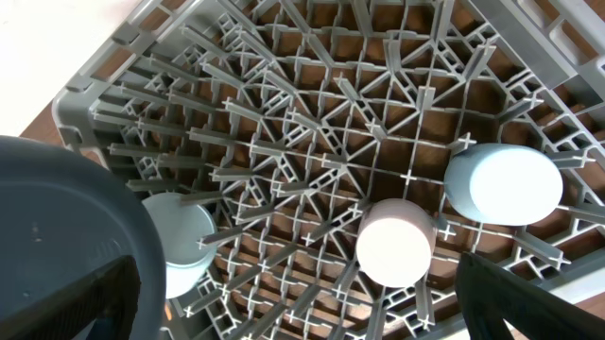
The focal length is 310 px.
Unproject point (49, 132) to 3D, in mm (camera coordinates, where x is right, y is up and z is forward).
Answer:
(-445, 64, 540)

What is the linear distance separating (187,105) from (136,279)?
332mm

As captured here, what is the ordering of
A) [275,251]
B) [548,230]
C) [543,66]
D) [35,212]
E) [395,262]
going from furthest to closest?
1. [275,251]
2. [548,230]
3. [543,66]
4. [395,262]
5. [35,212]

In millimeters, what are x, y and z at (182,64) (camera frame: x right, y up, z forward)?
(-167, 149, 437)

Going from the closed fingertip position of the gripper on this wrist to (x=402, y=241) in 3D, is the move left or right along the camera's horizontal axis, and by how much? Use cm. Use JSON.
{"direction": "right", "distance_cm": 8.1}

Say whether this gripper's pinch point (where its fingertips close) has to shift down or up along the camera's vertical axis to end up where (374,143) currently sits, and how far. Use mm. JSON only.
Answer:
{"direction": "up", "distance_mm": 63}

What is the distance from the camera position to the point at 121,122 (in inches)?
16.27

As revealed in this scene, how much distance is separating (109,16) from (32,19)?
0.092 m

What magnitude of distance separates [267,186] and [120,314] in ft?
1.005

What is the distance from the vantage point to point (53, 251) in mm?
205

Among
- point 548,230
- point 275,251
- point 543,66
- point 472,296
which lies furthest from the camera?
point 275,251

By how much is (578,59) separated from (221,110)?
0.367 m

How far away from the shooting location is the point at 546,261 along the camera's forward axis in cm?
25.6

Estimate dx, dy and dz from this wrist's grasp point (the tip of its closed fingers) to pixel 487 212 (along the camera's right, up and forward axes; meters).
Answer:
(0.136, 0.003, 0.126)

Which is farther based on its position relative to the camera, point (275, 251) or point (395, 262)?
point (275, 251)

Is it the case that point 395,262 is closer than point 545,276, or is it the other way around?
point 395,262

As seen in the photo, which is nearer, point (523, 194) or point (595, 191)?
point (523, 194)

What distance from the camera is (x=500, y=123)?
0.298 m

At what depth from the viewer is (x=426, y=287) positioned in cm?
31.3

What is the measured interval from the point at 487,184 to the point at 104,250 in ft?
0.932

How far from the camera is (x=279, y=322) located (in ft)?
1.245

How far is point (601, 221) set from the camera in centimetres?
25.1

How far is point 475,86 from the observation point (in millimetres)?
310

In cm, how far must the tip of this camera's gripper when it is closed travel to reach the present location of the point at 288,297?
31.6

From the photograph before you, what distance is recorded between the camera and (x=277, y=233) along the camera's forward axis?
391 mm

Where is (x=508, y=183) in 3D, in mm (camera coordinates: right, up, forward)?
(146, -11, 213)

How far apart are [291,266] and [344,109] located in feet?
0.662
